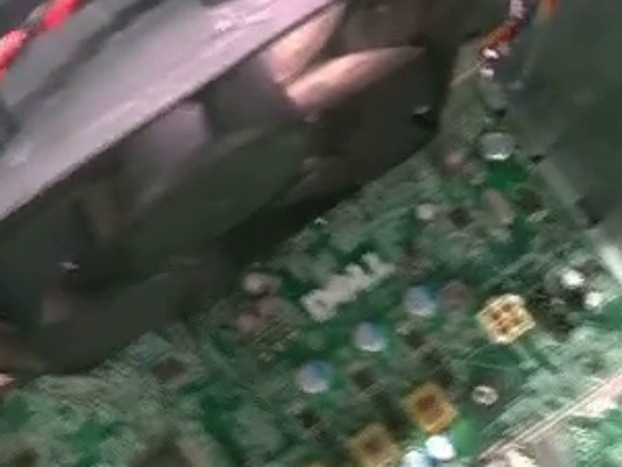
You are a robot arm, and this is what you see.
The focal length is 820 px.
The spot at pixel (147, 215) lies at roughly 4.9 inches from the camera.
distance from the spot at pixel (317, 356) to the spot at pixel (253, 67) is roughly 4.6 inches
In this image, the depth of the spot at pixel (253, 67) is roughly 5.0 inches.
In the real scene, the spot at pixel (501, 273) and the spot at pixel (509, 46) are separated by 2.4 inches, point to point.
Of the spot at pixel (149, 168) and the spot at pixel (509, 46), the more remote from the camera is the spot at pixel (509, 46).
